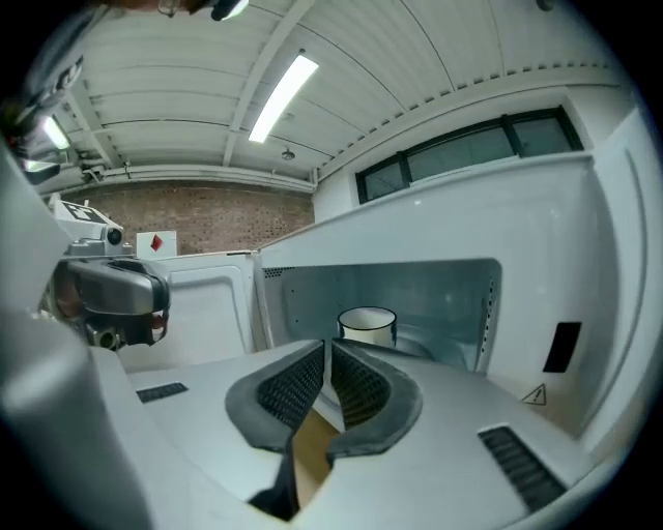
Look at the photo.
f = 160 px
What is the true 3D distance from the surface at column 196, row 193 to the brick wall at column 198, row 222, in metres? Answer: Approximately 0.526 metres.
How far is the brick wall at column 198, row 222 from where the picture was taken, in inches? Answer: Approximately 84.0 inches.
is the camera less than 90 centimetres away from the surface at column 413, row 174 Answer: No.
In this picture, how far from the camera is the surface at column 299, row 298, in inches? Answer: Approximately 12.5 inches.
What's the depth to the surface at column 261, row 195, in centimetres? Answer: Approximately 284.6 centimetres.
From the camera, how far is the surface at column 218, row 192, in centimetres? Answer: Approximately 232.0 centimetres.
